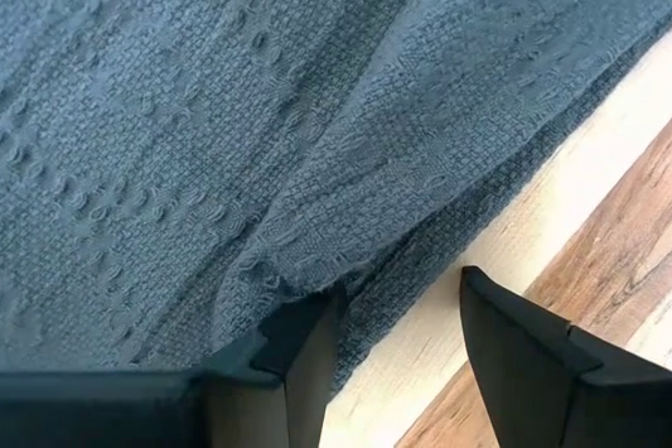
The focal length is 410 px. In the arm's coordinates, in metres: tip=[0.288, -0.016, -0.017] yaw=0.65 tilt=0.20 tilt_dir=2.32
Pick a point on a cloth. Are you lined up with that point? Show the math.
Cloth: pixel (235, 150)
Where the gripper would land: (403, 296)
Error right in the picture ≈ -0.042 m
Error up in the picture ≈ 0.038 m
Picture right, in the arm's axes = (cos(yaw), sin(yaw)) = (cos(0.65), sin(0.65)) = (0.796, 0.605)
Picture up, in the arm's axes = (-sin(yaw), cos(yaw)) = (-0.605, 0.796)
Move = error right · picture right + error up · picture up = -0.042 · (0.796, 0.605) + 0.038 · (-0.605, 0.796) = (-0.056, 0.005) m
Target = tip + move = (0.288, -0.016) + (-0.056, 0.005) = (0.232, -0.011) m
Length of the move = √((-0.056)² + 0.005²) = 0.056 m
Lined up (within 0.02 m)? 0.056 ≥ 0.02, so no
